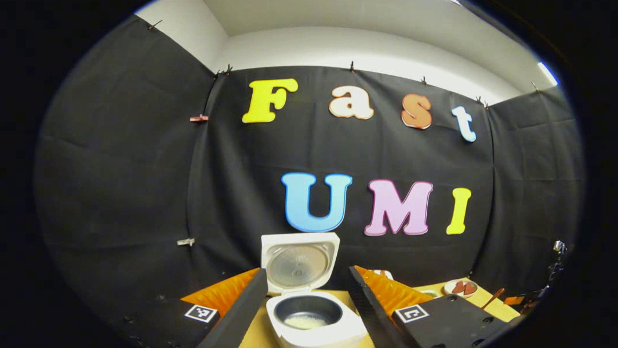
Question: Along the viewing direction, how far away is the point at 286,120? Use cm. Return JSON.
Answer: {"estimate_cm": 91.5}

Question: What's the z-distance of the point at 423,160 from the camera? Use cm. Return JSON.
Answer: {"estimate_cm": 83.1}

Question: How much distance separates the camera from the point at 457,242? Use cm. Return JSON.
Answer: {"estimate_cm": 75.0}

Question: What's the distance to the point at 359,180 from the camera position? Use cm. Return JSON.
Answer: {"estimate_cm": 86.3}

